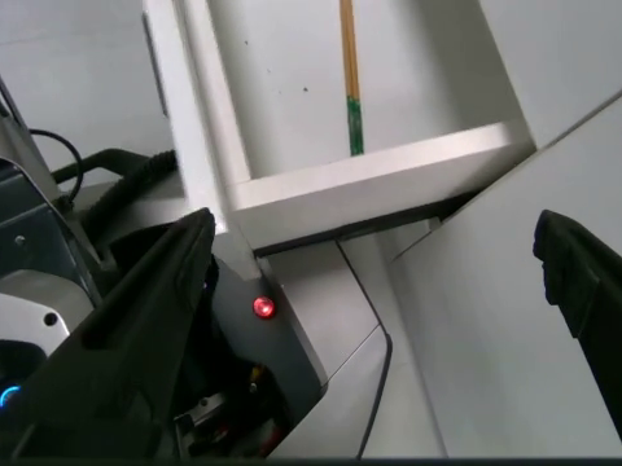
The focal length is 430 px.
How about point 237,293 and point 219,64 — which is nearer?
point 219,64

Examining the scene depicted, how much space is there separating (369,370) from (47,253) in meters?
0.367

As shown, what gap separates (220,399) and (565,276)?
539 millimetres

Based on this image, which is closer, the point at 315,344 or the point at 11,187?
the point at 11,187

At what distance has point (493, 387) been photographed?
384mm

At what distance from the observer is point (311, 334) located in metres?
0.514

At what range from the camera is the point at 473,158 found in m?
0.299

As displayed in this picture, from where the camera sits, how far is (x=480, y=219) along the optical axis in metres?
0.340

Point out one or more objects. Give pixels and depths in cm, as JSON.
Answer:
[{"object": "chopsticks", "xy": [350, 65], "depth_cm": 45.1}]

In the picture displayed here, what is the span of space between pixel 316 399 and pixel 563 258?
452mm

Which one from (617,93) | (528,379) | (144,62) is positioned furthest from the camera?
(144,62)

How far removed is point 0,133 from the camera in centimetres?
26.7

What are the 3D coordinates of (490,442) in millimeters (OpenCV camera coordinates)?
(187, 219, 423)

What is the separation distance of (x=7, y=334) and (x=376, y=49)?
0.408 m

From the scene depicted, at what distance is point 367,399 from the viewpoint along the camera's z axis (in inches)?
19.85

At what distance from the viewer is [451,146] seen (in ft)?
0.943

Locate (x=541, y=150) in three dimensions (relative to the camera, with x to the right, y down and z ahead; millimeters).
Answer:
(139, -50, 244)

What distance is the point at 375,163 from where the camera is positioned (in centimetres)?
28.5
